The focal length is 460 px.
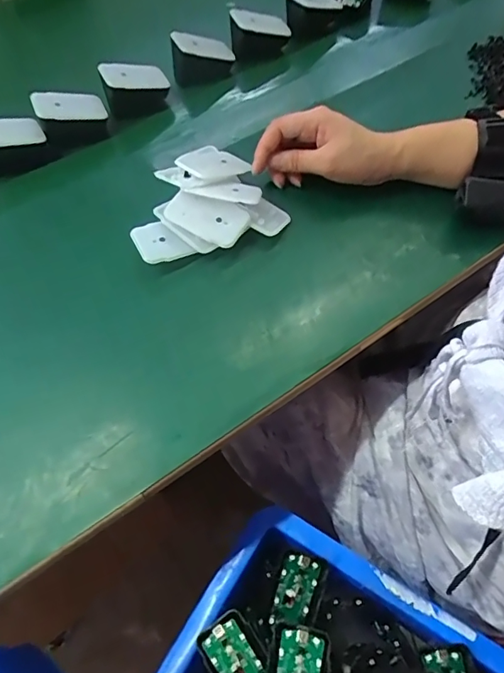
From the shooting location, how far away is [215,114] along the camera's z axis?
502mm

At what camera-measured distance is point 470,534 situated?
1.203 feet

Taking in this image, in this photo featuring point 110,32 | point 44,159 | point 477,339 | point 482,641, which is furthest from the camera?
point 110,32

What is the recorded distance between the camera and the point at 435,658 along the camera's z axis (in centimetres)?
35.9

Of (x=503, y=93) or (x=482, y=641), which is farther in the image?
(x=503, y=93)

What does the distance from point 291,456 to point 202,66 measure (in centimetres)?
43.4

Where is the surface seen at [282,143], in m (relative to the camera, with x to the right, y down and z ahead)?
(0.027, -0.172, 0.411)

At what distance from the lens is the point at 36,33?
0.577 metres

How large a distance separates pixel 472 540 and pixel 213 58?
53.1 centimetres

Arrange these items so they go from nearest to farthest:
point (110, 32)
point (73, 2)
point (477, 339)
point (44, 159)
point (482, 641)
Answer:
1. point (477, 339)
2. point (482, 641)
3. point (44, 159)
4. point (73, 2)
5. point (110, 32)

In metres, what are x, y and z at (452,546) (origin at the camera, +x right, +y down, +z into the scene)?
(0.169, 0.178, 0.391)

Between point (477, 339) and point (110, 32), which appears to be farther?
point (110, 32)

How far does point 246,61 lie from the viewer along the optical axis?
0.520 m

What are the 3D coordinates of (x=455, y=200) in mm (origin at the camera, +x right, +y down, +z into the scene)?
(183, -122, 415)

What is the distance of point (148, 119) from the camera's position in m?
0.493

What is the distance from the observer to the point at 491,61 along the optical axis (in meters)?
0.506

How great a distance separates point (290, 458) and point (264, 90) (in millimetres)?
409

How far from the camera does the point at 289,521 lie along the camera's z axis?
1.379 feet

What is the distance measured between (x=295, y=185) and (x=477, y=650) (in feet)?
1.370

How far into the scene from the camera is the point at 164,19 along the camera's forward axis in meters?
0.684

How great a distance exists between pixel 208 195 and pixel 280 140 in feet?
0.266

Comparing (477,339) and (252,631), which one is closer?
(477,339)

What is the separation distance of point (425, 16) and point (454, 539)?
0.605 meters
